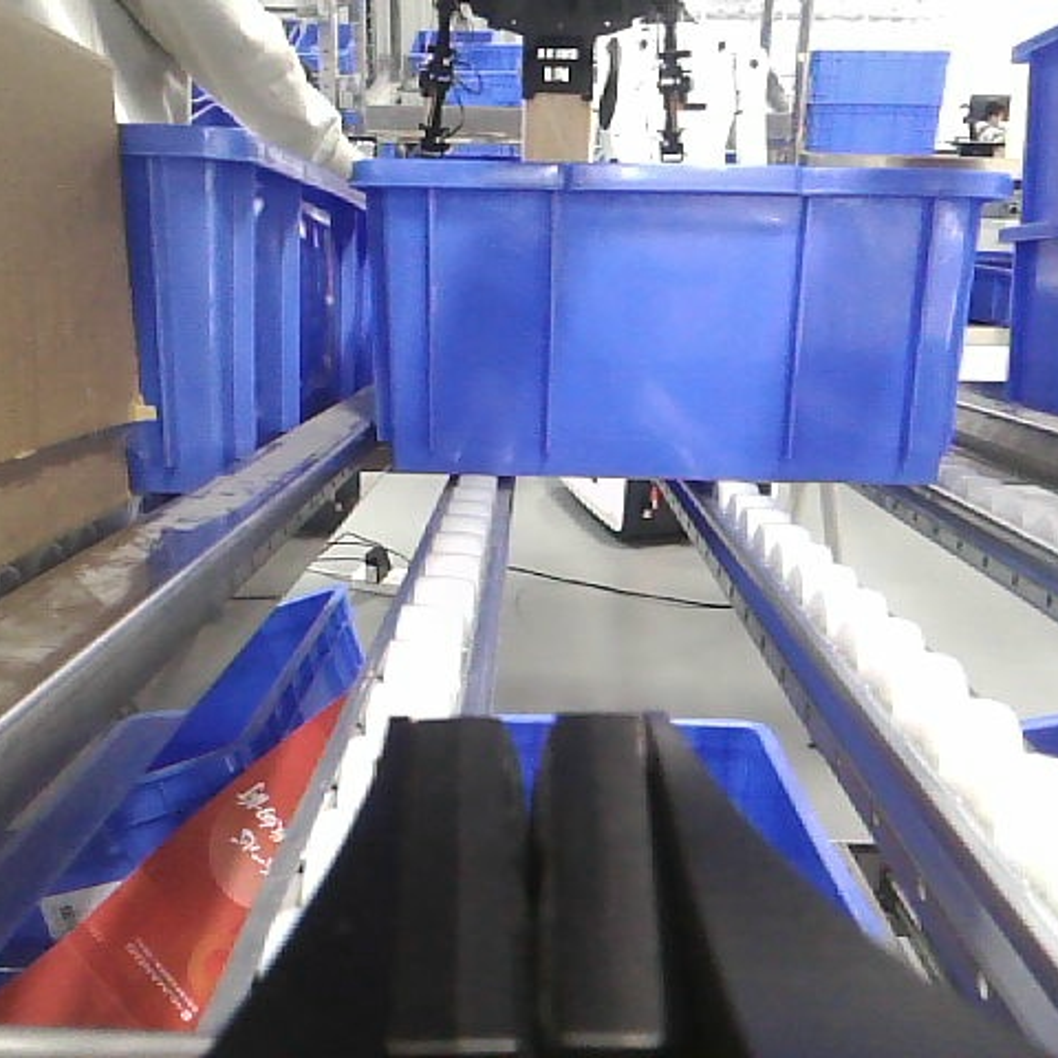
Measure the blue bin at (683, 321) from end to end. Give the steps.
Physical size: about 32.1 cm
Opposite edges: (373, 315), (961, 327)
Apparent size = sqrt((961 - 373)^2 + (327 - 315)^2) = 588 px
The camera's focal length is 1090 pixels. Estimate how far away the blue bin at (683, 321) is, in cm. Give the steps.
Depth = focal length * physical size / apparent size = 1090 * 32.1 / 588 = 59.5 cm
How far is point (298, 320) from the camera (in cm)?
68.9
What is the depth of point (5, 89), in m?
0.38
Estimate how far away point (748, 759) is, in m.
0.93
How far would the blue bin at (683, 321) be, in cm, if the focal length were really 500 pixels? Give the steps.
Depth = focal length * physical size / apparent size = 500 * 32.1 / 588 = 27.3 cm
